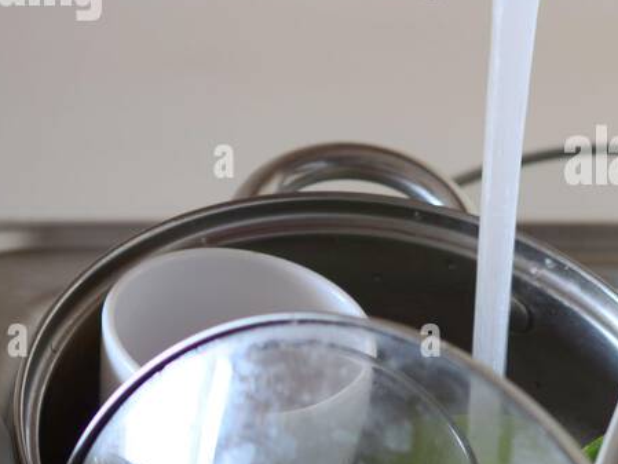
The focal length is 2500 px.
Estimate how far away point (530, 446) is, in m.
0.77
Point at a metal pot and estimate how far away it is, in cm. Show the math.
Pixel: (362, 263)
Edges: (46, 317), (614, 291)
Apparent size = sqrt((614 - 46)^2 + (317 - 291)^2) = 569 px
Actual size: about 24.1 cm
Distance from the camera = focal length * actual size / apparent size = 2500 * 24.1 / 569 = 105.9 cm
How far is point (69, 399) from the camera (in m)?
1.02
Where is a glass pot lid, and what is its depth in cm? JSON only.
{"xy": [324, 448], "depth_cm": 78.6}
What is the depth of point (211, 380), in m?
0.81
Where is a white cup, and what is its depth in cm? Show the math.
Pixel: (201, 303)
Edges: (102, 327), (318, 274)
Apparent size = sqrt((318 - 102)^2 + (327 - 274)^2) = 222 px
Actual size: about 8.9 cm
Distance from the camera = focal length * actual size / apparent size = 2500 * 8.9 / 222 = 100.2 cm
